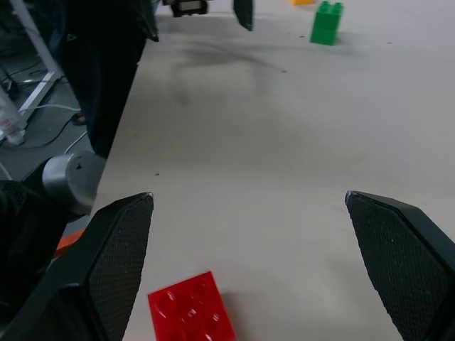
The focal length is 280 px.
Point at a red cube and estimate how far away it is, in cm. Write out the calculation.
Pixel: (190, 307)
Edges: (154, 330), (224, 305)
Size in pixels = √((224 - 154)² + (330 - 305)²) = 74 px
True size ≈ 2.9 cm
Distance from the camera = focal length · true size / size in pixels = 280 · 2.9 / 74 = 11.0 cm
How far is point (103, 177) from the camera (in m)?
0.21
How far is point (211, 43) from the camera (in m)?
0.35
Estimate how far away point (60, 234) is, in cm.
33.9
